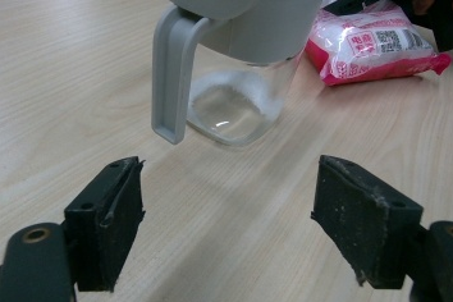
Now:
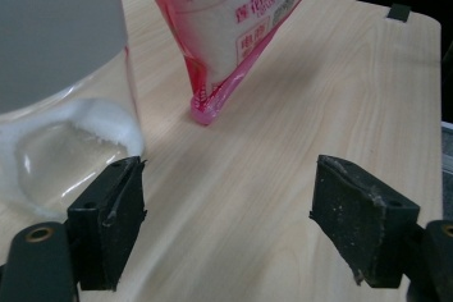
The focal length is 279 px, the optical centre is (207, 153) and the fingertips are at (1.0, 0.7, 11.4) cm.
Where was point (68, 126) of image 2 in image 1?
[226, 87]
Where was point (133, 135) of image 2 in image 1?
[264, 98]
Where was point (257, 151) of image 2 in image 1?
[354, 126]
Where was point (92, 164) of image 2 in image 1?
[240, 114]
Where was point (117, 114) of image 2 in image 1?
[258, 82]
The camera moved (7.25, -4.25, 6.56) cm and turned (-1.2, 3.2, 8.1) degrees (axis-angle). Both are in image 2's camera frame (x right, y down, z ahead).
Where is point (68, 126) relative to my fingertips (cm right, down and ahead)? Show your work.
Same point in image 1: (226, 87)
Lens distortion: small
Corrected for the turn = (226, 87) rotated by (1.2, -3.2, -8.1) degrees = (201, 80)
Parallax in x = 201 − 68 = 133 px
Pixels from centre = 201 − 207 = -6 px
Depth = (focal length × move right − pixels from centre × move ahead) ÷ parallax = (279 × 7.25 − (-6) × 6.56) ÷ 133 = (2022.75 − (-39.36)) ÷ 133 = 2062.11 ÷ 133 = 15.5 cm
Right of the camera = (x − centre x) × depth ÷ focal length = (68 − 207) × 15.5 ÷ 279 = -7.7 cm
Down from the camera = (y − centre y) × depth ÷ focal length = (126 − 153) × 15.5 ÷ 279 = -1.5 cm
Offset = (right, down, depth) − fingertips = (-7.7, -1.5, 15.5) − (1.0, 0.7, 11.4) = (-8.7, -2.2, 4.1) cm
Between the fingers? no
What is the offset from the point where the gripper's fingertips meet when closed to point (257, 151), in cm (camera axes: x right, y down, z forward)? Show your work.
Same point in image 1: (354, 126)
Lens distortion: small
Corrected for the turn = (354, 126) rotated by (1.2, -3.2, -8.1) degrees = (330, 102)
Parallax in x = 330 − 257 = 73 px
Pixels from centre = 330 − 207 = 123 px
Depth = (focal length × move right − pixels from centre × move ahead) ÷ parallax = (279 × 7.25 − 123 × 6.56) ÷ 73 = (2022.75 − 806.88) ÷ 73 = 1215.87 ÷ 73 = 16.7 cm
Right of the camera = (x − centre x) × depth ÷ focal length = (257 − 207) × 16.7 ÷ 279 = 3.0 cm
Down from the camera = (y − centre y) × depth ÷ focal length = (151 − 153) × 16.7 ÷ 279 = -0.1 cm
Offset = (right, down, depth) − fingertips = (3.0, -0.1, 16.7) − (1.0, 0.7, 11.4) = (2.0, -0.8, 5.3) cm
Between the fingers? no
